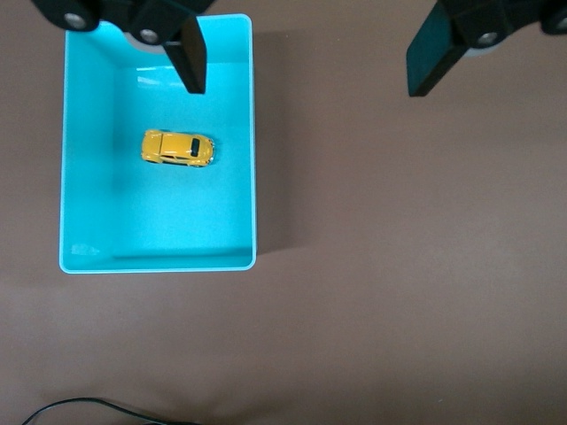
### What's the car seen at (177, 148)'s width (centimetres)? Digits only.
4.6

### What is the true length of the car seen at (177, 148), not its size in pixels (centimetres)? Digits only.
10.3

